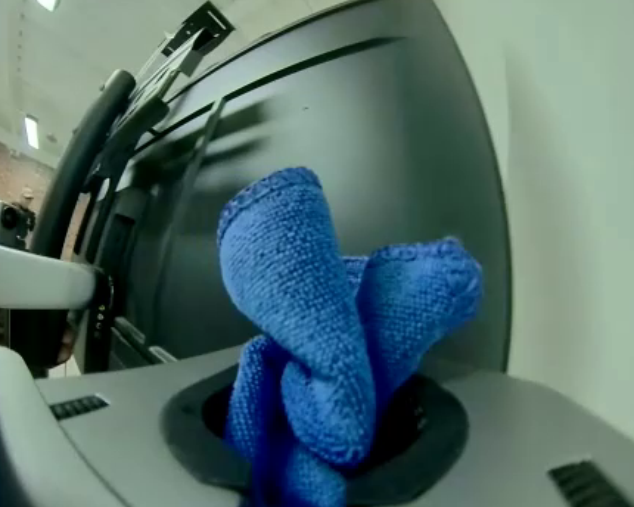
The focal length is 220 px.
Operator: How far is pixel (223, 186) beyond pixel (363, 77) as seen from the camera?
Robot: 4.1 cm
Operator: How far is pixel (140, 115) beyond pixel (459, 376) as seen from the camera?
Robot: 9.8 cm
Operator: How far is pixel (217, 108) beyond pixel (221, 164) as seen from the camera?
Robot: 3.3 cm
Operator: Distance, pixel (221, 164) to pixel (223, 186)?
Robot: 3.2 cm
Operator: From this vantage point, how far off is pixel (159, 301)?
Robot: 20.4 cm
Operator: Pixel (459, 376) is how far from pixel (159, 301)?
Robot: 25.2 cm
